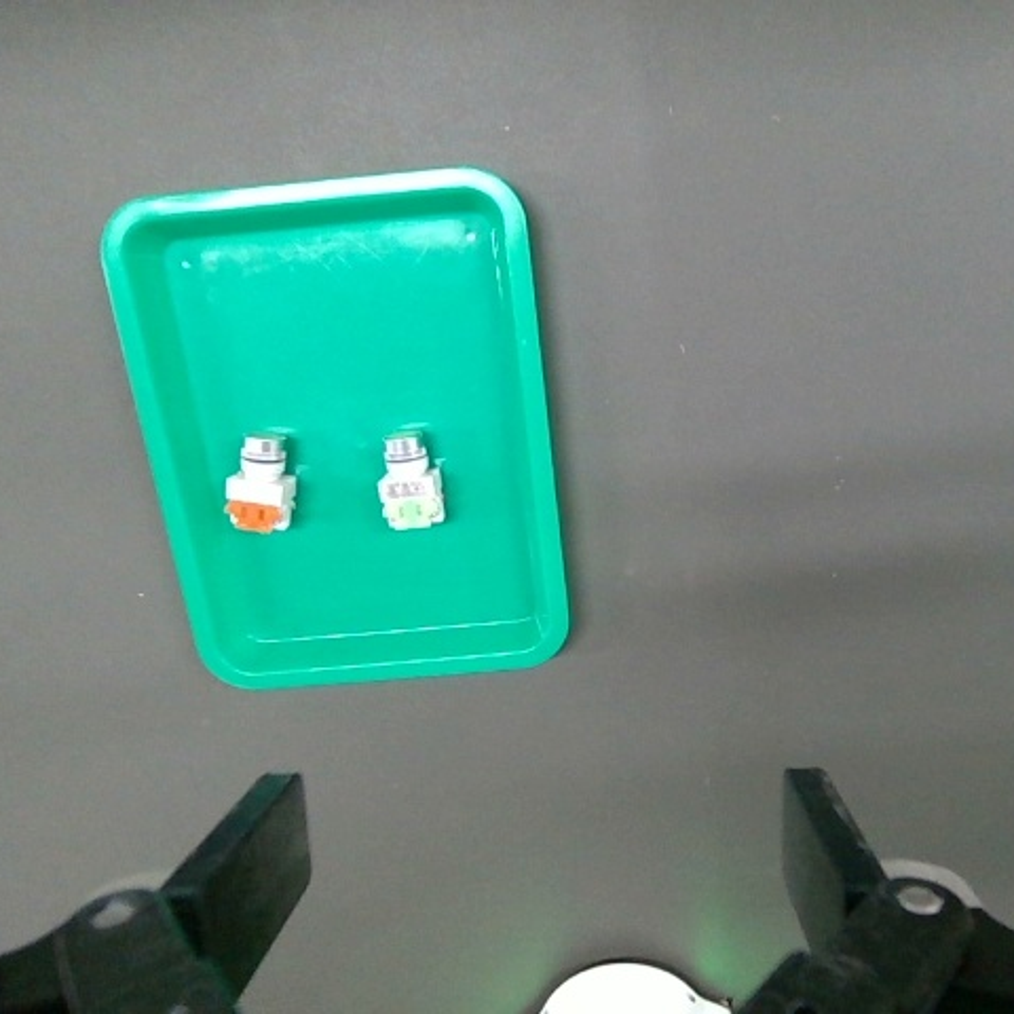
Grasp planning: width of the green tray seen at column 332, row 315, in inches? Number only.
10.4
